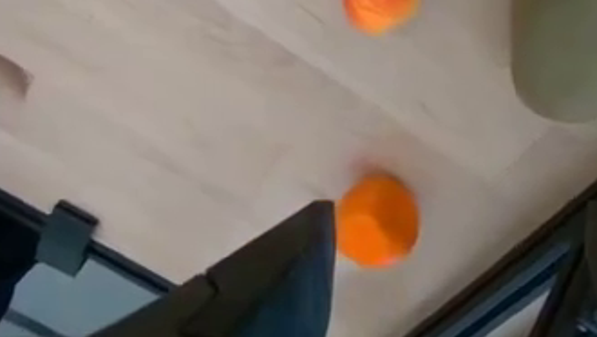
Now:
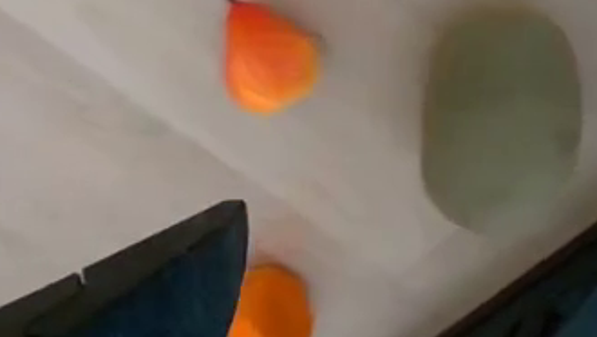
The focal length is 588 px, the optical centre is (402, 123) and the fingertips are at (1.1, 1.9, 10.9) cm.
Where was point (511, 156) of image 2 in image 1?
[588, 48]
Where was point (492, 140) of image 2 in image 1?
[573, 35]
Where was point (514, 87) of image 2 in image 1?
out of view
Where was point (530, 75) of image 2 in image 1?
out of view
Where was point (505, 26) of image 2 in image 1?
out of view
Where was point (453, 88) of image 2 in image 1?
out of view
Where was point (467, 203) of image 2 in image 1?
[553, 98]
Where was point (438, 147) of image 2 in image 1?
[526, 53]
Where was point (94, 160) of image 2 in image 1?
[237, 91]
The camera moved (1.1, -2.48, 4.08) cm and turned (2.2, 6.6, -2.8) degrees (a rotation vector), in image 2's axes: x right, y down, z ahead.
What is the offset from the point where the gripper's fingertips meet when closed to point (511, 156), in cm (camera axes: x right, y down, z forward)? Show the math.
Match in image 1: (588, 48)
Lens distortion: small
Corrected for the turn = (588, 48) rotated by (-2.2, -6.6, 2.8) degrees = (518, 80)
Disparity in y = 80 - 156 = -76 px
Pixels from centre = 80 - 123 = -43 px
Depth = (focal length * move down - pixels from centre * move ahead) / disparity = (588 * (-2.48) - (-43) * 4.08) / (-76) = (-1458.24 - (-175.44)) / (-76) = -1282.8 / (-76) = 16.9 cm
Right of the camera = (x - centre x) * depth / focal length = (511 - 402) * 16.9 / 588 = 3.1 cm
Down from the camera = (y - centre y) * depth / focal length = (156 - 123) * 16.9 / 588 = 0.9 cm
From the fingertips = (right, down, depth) - fingertips = (3.1, 0.9, 16.9) - (1.1, 1.9, 10.9) = (2.0, -1.0, 6.0) cm
Between the fingers? no
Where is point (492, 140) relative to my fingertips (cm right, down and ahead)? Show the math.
Match in image 1: (573, 35)
Lens distortion: small
Corrected for the turn = (573, 35) rotated by (-2.2, -6.6, 2.8) degrees = (504, 67)
Disparity in y = 67 - 140 = -73 px
Pixels from centre = 67 - 123 = -56 px
Depth = (focal length * move down - pixels from centre * move ahead) / disparity = (588 * (-2.48) - (-56) * 4.08) / (-73) = (-1458.24 - (-228.48)) / (-73) = -1229.76 / (-73) = 16.8 cm
Right of the camera = (x - centre x) * depth / focal length = (492 - 402) * 16.8 / 588 = 2.6 cm
Down from the camera = (y - centre y) * depth / focal length = (140 - 123) * 16.8 / 588 = 0.5 cm
From the fingertips = (right, down, depth) - fingertips = (2.6, 0.5, 16.8) - (1.1, 1.9, 10.9) = (1.5, -1.4, 5.9) cm
Between the fingers? no
